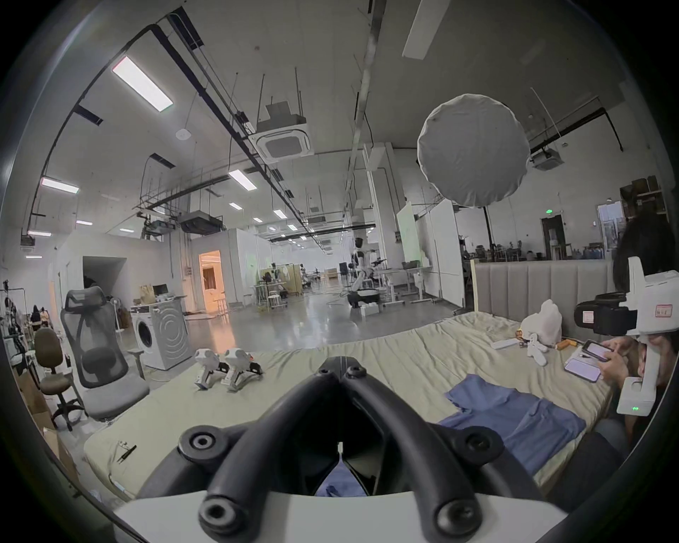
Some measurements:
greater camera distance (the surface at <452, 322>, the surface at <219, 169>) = surface at <219, 169>
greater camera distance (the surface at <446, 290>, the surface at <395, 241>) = surface at <395, 241>
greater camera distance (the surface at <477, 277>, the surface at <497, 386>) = surface at <477, 277>
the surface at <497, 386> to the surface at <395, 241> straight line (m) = 5.96
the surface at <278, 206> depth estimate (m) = 7.70
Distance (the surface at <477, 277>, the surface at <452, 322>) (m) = 0.38
